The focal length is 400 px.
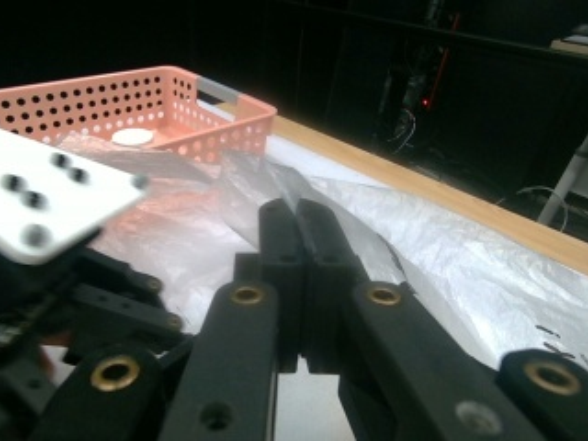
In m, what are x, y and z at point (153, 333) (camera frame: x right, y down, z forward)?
(-0.061, 0.049, 0.166)

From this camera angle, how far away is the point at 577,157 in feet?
4.594

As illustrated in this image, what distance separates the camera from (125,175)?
0.133m

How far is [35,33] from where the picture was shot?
964 millimetres

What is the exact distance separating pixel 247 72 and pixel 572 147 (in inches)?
46.09

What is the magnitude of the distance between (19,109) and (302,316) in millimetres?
449

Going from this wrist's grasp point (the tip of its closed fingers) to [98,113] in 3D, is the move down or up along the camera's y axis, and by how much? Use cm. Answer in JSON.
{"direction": "up", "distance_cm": 13.8}

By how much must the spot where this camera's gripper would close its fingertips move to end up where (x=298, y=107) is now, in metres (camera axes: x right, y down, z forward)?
(0.014, -0.430, 1.384)

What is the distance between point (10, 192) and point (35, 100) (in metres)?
0.413

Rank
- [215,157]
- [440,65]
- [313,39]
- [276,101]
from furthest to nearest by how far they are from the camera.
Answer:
1. [440,65]
2. [276,101]
3. [313,39]
4. [215,157]

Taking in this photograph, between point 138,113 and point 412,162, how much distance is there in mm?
1588

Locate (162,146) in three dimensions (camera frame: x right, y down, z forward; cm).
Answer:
(-10.7, -6.0, 31.6)

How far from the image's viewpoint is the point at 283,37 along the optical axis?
4.580ft

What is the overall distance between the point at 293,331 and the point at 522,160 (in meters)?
1.776

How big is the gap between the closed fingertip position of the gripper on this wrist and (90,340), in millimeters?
104

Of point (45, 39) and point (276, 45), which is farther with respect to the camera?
point (276, 45)

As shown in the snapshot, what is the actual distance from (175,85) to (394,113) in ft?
5.143

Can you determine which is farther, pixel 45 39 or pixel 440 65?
pixel 440 65

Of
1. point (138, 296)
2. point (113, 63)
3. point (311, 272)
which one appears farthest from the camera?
point (113, 63)

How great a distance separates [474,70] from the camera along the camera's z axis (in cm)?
173.0

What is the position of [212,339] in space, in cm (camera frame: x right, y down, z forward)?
(-1.3, 1.8, 6.0)

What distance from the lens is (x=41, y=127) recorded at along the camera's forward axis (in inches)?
16.85

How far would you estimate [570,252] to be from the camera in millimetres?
422

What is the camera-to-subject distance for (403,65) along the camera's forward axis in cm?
183.9

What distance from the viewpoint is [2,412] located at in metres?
0.107

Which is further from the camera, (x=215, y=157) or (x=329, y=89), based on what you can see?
(x=329, y=89)

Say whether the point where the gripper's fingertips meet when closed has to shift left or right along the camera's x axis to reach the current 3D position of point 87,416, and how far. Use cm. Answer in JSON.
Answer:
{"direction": "left", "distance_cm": 2.5}
